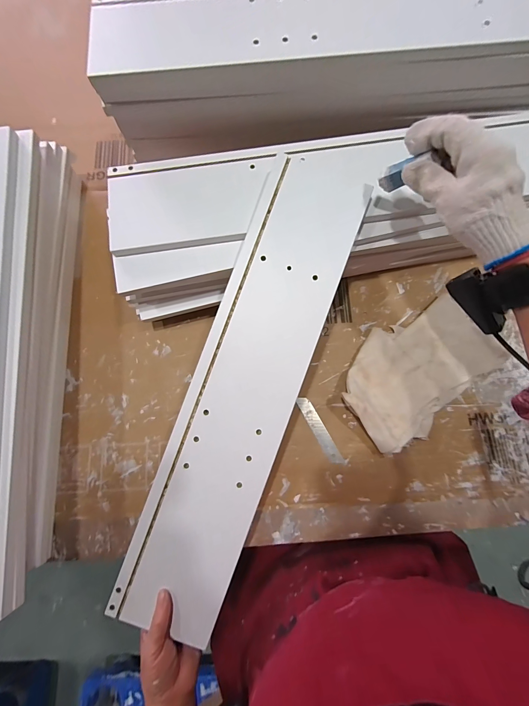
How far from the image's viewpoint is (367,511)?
375 millimetres

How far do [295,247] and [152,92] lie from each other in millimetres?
253

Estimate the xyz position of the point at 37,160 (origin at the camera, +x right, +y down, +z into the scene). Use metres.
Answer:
(-0.307, -0.260, 0.396)

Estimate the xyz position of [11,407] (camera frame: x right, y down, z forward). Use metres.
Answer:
(-0.270, 0.058, 0.312)

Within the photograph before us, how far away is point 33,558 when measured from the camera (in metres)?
0.34

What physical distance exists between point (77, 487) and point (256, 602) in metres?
0.28

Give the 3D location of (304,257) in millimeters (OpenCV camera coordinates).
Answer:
(46, -111, 338)

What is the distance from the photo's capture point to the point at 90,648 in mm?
1018

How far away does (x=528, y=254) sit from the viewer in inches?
9.64

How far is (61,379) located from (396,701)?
0.46m

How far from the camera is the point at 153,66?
1.060ft

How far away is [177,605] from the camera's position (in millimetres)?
325

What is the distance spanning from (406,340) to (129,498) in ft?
1.40

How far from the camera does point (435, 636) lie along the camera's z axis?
178mm

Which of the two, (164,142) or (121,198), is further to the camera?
(164,142)

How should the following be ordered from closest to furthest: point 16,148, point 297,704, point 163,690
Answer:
1. point 297,704
2. point 163,690
3. point 16,148

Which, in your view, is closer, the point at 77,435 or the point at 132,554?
the point at 132,554

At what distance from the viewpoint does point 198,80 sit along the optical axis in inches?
13.66

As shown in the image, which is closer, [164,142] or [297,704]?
[297,704]

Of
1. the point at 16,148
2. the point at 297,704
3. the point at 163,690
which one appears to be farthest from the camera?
the point at 16,148

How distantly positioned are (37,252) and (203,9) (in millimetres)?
347

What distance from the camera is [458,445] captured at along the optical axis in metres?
0.39

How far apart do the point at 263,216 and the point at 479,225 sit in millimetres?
213
